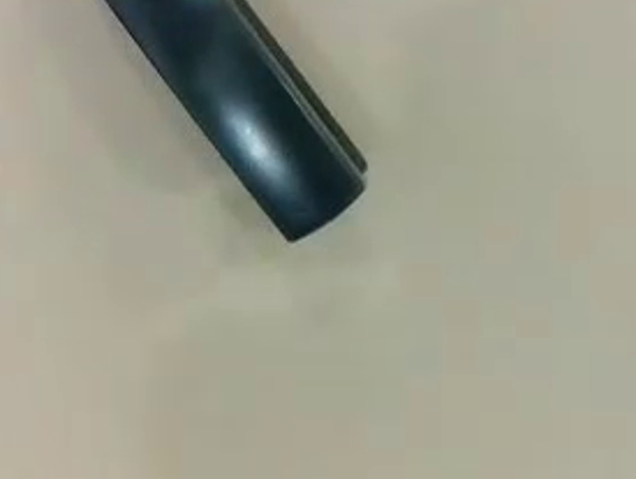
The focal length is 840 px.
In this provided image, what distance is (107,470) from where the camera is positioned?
31.6 cm

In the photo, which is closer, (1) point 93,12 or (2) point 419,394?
(1) point 93,12

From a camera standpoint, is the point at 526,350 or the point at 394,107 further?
the point at 526,350

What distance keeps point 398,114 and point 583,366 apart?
0.128 meters

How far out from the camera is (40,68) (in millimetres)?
265

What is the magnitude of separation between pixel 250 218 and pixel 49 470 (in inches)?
5.20

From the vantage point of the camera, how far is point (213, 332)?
0.301 m

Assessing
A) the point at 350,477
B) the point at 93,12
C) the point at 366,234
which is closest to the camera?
the point at 93,12

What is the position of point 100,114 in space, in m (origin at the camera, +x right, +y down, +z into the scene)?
(-0.073, -0.042, 0.272)

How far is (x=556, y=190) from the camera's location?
0.294 meters

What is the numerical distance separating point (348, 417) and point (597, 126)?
144mm

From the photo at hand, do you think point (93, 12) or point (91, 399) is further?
point (91, 399)

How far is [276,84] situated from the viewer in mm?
230

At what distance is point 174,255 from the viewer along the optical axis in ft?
0.951

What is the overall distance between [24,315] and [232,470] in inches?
3.97

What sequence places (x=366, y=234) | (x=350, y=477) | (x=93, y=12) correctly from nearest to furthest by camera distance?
(x=93, y=12) → (x=366, y=234) → (x=350, y=477)

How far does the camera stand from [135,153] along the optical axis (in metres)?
0.277

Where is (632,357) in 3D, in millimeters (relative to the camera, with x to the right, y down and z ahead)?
(127, 47, 320)

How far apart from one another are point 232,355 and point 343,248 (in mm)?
57

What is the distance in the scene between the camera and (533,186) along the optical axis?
0.293 meters

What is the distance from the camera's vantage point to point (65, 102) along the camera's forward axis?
269 millimetres

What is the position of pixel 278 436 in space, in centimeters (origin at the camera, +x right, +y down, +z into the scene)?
(-1.6, 7.5, 31.7)

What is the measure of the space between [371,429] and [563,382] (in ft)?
0.259
